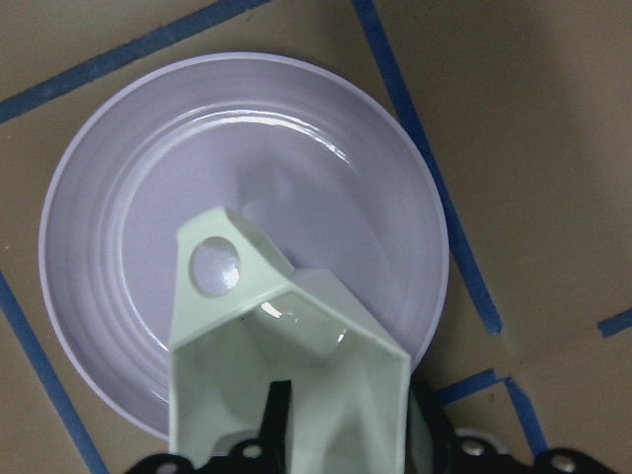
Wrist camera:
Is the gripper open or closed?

At least partly open

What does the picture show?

A pale, angular, hollow object with a round hole is in front of a round lavender plate, with dark gripper parts at the bottom edge.

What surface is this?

It is a brown surface marked with strips of blue tape.

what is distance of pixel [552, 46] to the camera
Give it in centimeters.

It's roughly 23.9 cm from the lens.

